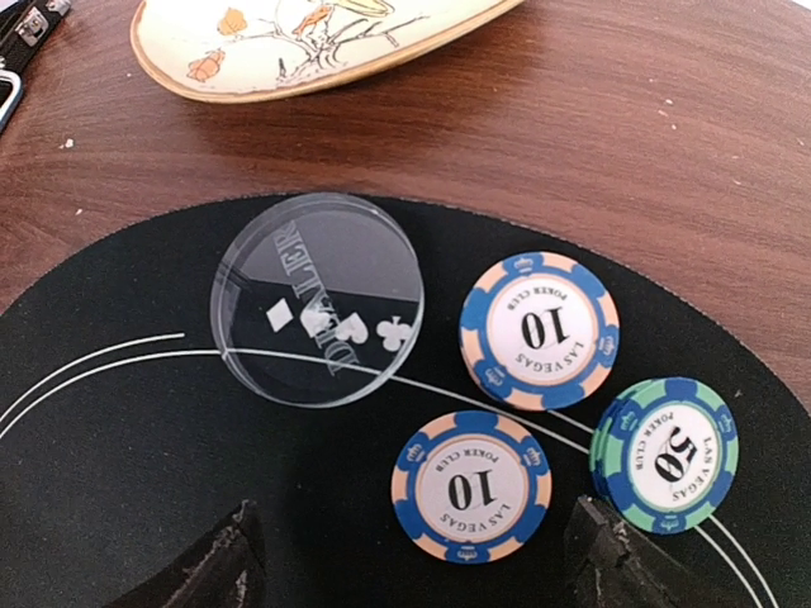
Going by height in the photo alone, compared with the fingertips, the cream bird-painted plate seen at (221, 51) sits higher.
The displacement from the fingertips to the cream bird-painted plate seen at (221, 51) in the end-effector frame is 3 in left, 5 in up and 4 in forward.
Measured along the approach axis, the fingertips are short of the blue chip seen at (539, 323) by 1 in.
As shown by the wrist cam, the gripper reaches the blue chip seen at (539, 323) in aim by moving up.
